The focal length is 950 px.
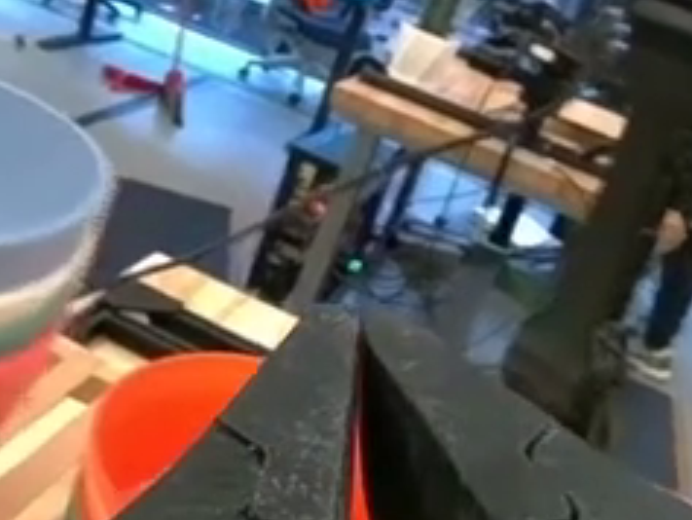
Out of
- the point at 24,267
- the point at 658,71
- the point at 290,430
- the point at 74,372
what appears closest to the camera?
the point at 290,430

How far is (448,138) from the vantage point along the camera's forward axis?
81.37 inches

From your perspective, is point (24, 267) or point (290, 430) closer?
point (290, 430)

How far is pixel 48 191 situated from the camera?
34.7cm

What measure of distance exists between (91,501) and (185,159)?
11.259 ft

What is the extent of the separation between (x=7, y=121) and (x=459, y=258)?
2.946 metres

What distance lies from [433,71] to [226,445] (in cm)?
221.5

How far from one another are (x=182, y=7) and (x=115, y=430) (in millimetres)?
4604

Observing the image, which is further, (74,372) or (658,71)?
(658,71)

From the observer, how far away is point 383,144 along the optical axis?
2.175 m

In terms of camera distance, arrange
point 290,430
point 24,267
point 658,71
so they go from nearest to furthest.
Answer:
point 290,430, point 24,267, point 658,71

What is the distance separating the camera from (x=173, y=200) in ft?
10.511

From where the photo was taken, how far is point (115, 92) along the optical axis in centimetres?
404.3

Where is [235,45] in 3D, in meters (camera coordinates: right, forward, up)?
(-0.574, 4.724, 1.097)

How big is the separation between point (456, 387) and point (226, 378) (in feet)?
0.794

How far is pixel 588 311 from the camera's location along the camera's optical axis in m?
0.680

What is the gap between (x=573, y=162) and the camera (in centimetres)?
202.6

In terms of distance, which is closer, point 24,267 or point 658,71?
point 24,267

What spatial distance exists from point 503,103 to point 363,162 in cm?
34.7

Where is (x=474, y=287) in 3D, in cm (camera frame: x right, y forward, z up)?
(40.8, 314.3, -8.4)

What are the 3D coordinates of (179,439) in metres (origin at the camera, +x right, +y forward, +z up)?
(-0.056, 0.314, -0.059)

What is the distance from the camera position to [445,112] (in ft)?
7.018

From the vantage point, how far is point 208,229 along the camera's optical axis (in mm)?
3083
